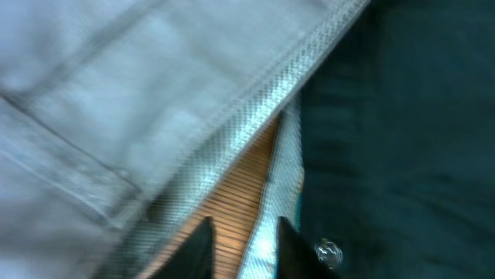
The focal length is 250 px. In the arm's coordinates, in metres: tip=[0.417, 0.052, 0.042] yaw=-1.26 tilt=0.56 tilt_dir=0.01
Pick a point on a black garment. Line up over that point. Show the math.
Black garment: pixel (361, 193)
Spot straight below the gripper: (228, 203)
Offset right in the image ≈ 0.078 m
Offset up in the image ≈ 0.007 m
Image right, in the arm's axes = (cos(yaw), sin(yaw)) = (cos(-1.26), sin(-1.26)) = (0.306, -0.952)
Image up, in the arm's axes = (-sin(yaw), cos(yaw)) = (0.952, 0.306)
Move = offset right · image right + offset up · image up = 0.078 · (0.306, -0.952) + 0.007 · (0.952, 0.306) = (0.031, -0.072) m
Goal = tip + move = (0.417, 0.052) + (0.031, -0.072) = (0.448, -0.020) m
Distance to move = √(0.031² + (-0.072)²) = 0.078 m
Lined up already (within 0.02 m)? 0.078 ≥ 0.02, so no
